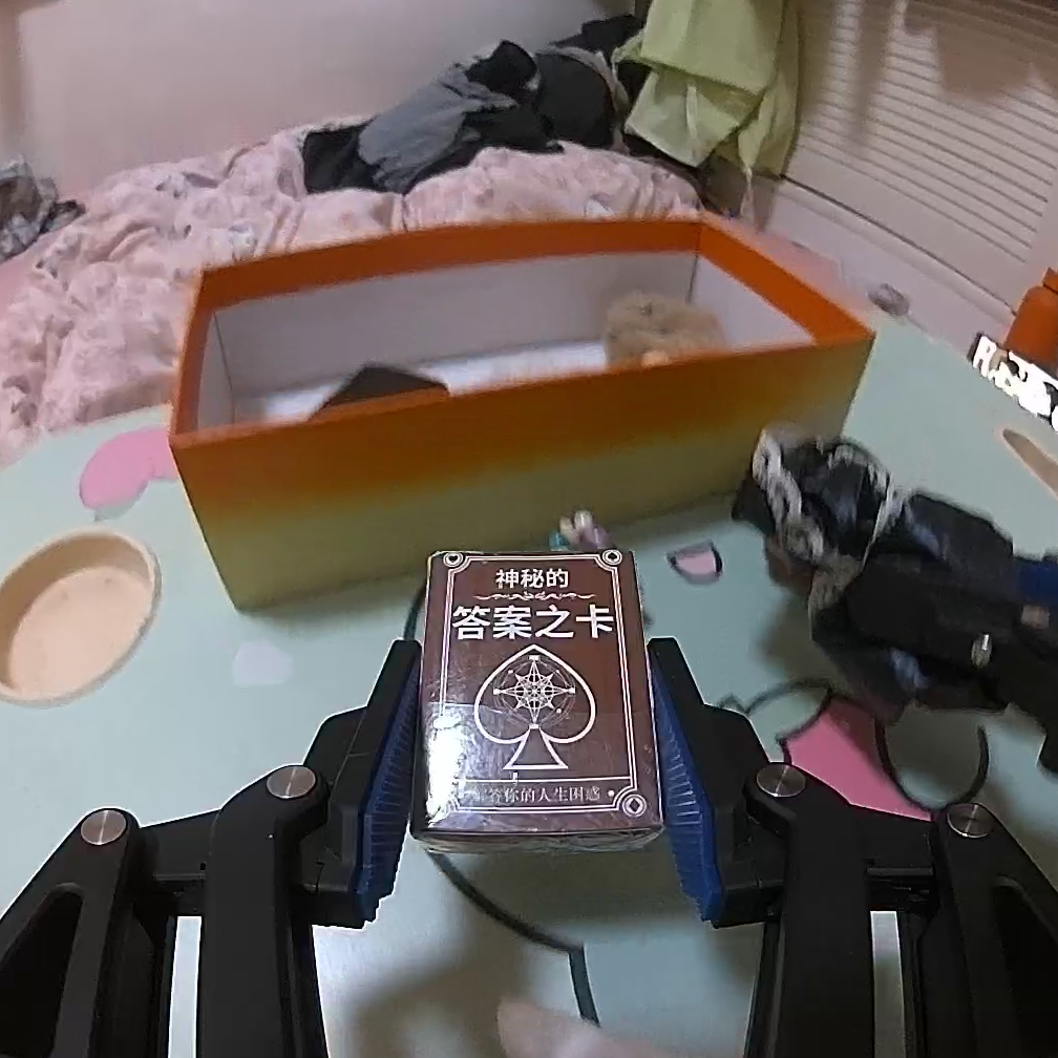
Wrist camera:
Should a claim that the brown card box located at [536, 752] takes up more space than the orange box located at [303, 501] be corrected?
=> yes
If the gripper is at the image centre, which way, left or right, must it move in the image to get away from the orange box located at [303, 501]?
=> right
